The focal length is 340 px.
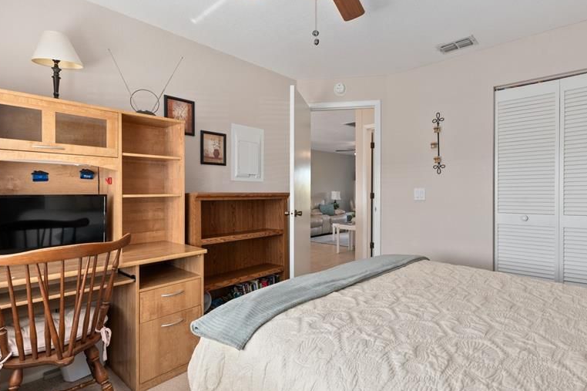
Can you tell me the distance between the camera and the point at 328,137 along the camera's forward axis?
7298 mm

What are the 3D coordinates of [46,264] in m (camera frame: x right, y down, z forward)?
(-1.03, 0.29, 1.57)

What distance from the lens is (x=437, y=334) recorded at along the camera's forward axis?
42.0 inches

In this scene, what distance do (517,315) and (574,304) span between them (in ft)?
1.06

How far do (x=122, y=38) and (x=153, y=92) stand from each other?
390 mm

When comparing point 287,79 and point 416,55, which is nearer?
point 416,55

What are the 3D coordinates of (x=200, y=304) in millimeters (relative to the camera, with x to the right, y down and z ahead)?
(-582, 700, 2263)

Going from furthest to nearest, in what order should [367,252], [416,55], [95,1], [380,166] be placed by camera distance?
[367,252] → [380,166] → [416,55] → [95,1]

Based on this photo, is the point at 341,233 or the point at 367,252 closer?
the point at 367,252

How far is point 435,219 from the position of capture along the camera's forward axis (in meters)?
3.10

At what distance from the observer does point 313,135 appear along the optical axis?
6979 mm

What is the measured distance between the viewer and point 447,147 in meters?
3.01

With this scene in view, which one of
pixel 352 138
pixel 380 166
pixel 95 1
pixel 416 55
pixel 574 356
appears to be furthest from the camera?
pixel 352 138

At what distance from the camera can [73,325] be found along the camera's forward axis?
163 cm

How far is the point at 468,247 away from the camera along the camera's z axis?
2.88 m

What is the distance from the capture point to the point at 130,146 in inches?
99.7

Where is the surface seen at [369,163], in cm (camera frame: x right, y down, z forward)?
(117, -48, 497)

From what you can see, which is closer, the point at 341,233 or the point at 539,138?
the point at 539,138

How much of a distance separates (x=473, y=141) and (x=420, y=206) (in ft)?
2.55

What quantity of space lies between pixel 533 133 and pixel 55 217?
3.38m

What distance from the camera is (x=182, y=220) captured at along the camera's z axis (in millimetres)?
2475

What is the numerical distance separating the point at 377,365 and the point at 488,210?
239 centimetres

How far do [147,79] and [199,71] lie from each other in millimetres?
440
